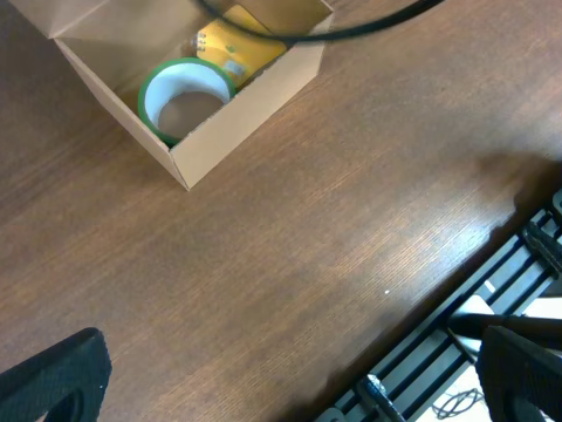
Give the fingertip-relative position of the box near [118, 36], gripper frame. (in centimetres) left: 16.3, up: 6.4, forward: 30.6
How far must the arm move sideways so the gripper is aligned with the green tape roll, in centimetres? left: 11.1
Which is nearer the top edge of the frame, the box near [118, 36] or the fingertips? the box near [118, 36]
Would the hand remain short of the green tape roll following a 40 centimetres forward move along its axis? nope
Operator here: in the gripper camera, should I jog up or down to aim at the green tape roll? up
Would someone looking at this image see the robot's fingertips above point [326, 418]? yep
